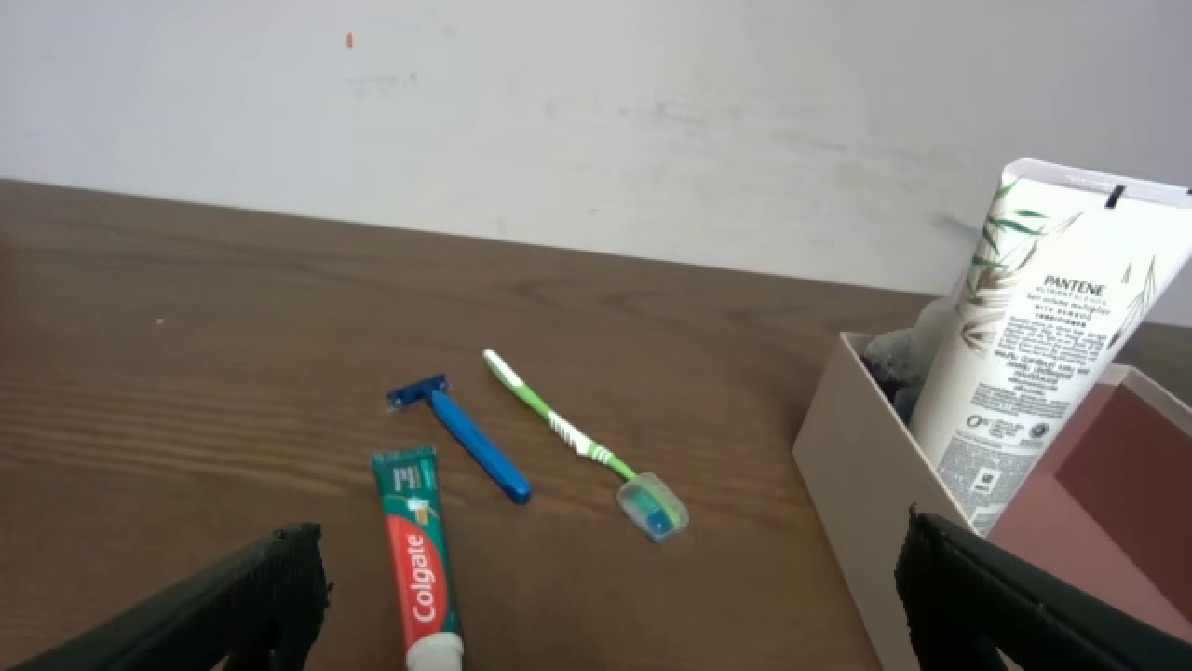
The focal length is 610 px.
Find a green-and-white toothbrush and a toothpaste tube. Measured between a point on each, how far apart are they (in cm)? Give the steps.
Green-and-white toothbrush: at (647, 500), depth: about 32.0 cm
Toothpaste tube: at (403, 468), depth: about 31.9 cm
Offset in the image plane: about 13.0 cm
Depth offset = 32.0 - 31.9 = 0.1 cm
Distance = sqrt(offset in the image plane^2 + depth offset^2) = sqrt(13.0^2 + 0.1^2) = 13.0 cm
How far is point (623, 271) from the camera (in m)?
0.59
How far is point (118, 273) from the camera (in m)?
0.46
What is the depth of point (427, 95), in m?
0.54
